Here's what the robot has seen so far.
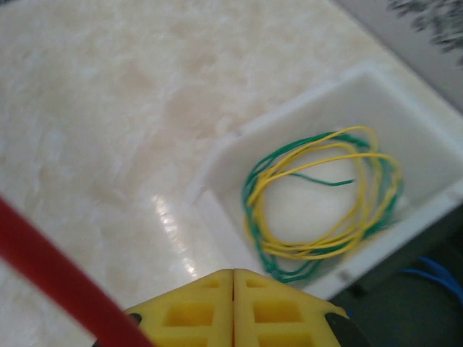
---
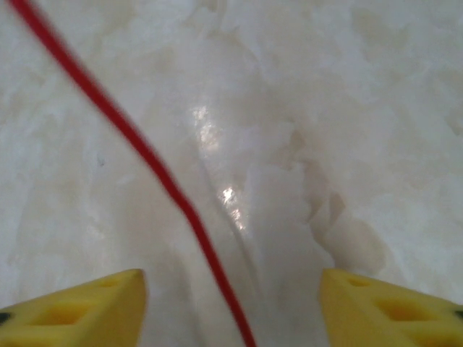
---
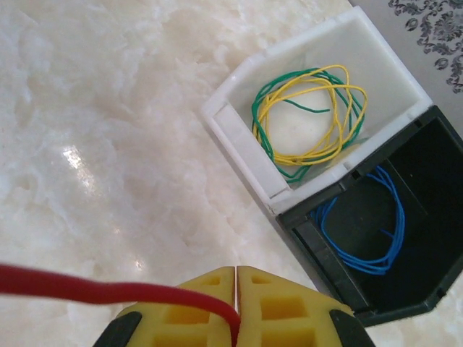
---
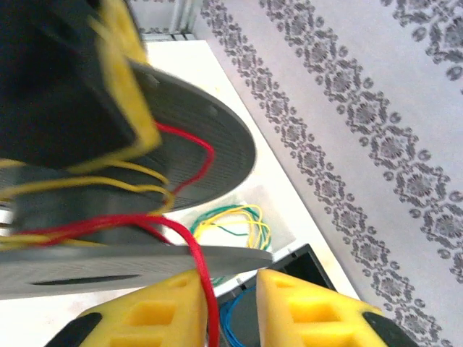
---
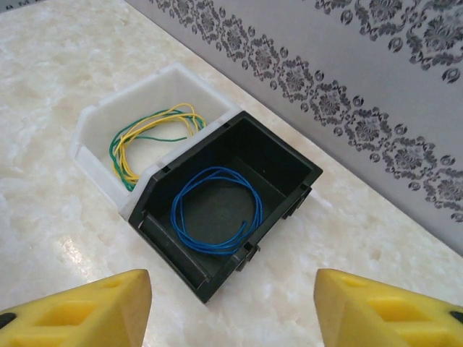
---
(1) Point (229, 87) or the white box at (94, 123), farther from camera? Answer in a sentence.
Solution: Point (229, 87) lies farther out.
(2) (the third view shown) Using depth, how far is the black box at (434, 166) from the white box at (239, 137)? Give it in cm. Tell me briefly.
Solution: Roughly 20.7 cm.
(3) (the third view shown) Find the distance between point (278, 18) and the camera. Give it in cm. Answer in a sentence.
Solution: Its depth is about 34.9 cm.
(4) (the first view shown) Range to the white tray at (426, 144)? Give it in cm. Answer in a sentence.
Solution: It's roughly 20.3 cm from the lens.
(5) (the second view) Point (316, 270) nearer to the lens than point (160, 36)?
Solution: Yes.
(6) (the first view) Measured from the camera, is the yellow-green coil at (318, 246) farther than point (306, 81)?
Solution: No.
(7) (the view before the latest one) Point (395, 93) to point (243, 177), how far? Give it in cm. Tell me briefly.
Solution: Just about 27.9 cm.
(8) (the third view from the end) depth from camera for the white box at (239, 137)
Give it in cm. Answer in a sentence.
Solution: Its depth is about 25.3 cm.
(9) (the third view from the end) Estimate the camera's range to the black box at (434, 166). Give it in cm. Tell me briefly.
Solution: Roughly 29.1 cm.
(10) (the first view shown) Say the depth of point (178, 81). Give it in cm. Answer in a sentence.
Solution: The depth is 32.1 cm.
